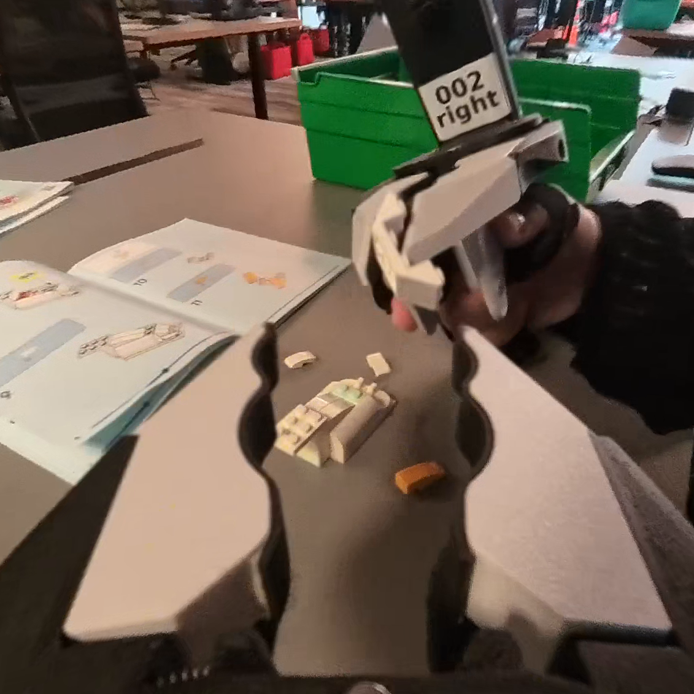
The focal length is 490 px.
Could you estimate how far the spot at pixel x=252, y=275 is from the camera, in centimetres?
Its depth is about 37.2 cm.

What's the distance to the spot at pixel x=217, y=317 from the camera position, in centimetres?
Roughly 32.5 cm from the viewpoint.

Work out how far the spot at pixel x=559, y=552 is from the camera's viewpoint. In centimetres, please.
Depth: 6.8 cm.

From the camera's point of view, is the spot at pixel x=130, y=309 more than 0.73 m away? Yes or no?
no

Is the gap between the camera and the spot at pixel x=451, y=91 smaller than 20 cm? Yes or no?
no

